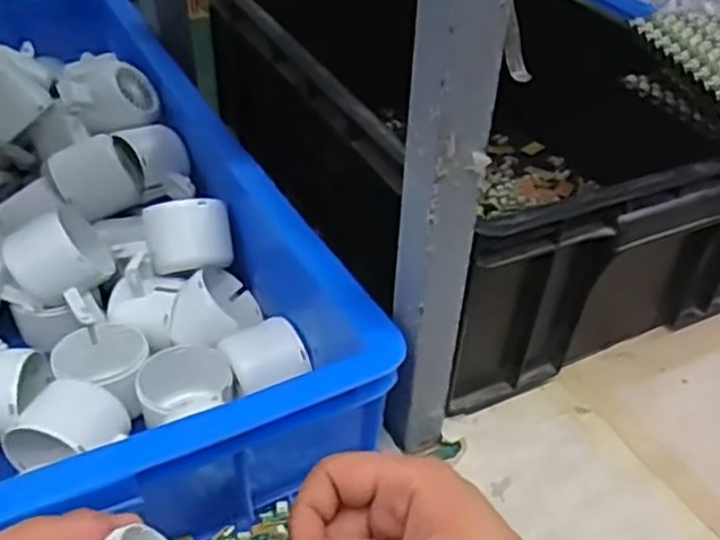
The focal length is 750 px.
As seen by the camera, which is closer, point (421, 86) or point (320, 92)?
point (421, 86)

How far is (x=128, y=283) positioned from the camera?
0.532m

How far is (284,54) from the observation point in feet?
1.979

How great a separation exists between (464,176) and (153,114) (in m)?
0.371

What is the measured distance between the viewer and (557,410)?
1.771 feet

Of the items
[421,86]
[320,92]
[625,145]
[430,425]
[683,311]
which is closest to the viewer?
[421,86]

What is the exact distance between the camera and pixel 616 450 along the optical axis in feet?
1.664

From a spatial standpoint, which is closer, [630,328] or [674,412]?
[674,412]

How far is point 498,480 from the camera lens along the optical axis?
48.3cm

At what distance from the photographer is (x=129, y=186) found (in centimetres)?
59.9

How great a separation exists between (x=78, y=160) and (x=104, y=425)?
0.227 meters

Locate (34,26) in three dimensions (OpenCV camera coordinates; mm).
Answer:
(-305, -228, 762)

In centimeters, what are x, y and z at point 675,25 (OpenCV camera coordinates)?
(25.2, -19.5, 58.7)

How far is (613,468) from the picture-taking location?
495mm

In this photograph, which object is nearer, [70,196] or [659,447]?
[659,447]

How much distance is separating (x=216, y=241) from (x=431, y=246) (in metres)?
0.217

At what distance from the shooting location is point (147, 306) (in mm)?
536

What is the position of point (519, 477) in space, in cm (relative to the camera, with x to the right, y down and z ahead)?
(10.7, 13.9, 48.6)

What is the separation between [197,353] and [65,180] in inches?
7.06

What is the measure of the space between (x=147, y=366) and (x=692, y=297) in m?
0.439

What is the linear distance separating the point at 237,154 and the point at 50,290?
0.510 feet

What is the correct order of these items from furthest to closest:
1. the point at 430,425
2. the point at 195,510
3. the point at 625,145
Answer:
the point at 625,145, the point at 430,425, the point at 195,510

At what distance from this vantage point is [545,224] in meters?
0.443
